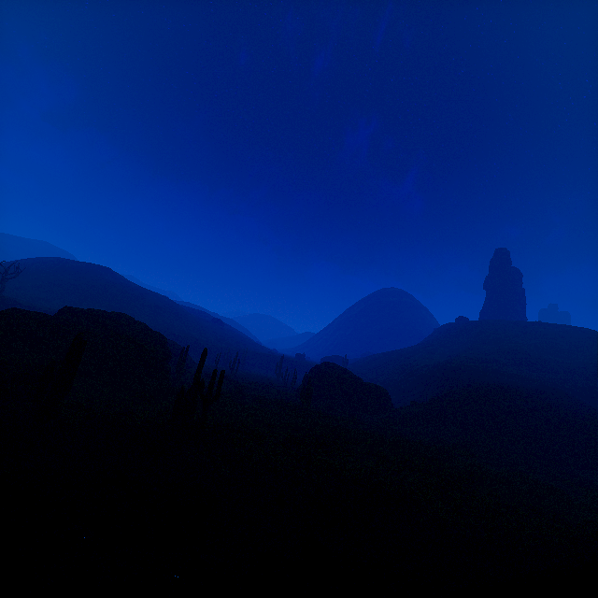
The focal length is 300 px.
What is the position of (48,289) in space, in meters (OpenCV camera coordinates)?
(-53.70, -2.10, 64.00)

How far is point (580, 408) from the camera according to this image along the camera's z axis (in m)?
35.4

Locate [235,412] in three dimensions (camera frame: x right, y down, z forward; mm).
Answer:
(-4262, 7671, 20203)

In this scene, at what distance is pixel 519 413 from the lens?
31.5 metres

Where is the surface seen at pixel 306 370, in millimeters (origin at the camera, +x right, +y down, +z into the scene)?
(1843, 18796, 78625)

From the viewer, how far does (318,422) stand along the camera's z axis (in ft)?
73.4

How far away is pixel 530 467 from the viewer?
22078 mm

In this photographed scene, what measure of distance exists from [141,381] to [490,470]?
79.6 ft

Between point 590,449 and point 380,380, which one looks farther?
point 380,380

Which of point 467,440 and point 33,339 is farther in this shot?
point 467,440

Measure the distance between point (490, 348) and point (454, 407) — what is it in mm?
35545

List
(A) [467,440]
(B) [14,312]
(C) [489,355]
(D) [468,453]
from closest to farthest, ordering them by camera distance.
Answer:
(B) [14,312]
(D) [468,453]
(A) [467,440]
(C) [489,355]

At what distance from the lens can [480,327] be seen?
7544 centimetres

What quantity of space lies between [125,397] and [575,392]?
56942 mm

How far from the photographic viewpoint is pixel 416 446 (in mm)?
21516

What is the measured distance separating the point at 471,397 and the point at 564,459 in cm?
941

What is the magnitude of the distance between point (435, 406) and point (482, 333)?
4688 centimetres

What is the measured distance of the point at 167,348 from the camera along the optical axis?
27.4 m

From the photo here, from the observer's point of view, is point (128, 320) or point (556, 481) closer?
point (556, 481)

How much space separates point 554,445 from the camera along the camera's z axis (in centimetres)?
2717

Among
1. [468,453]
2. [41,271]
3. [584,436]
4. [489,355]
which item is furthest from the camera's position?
[41,271]

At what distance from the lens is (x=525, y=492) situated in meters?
15.7

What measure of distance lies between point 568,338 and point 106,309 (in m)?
98.1
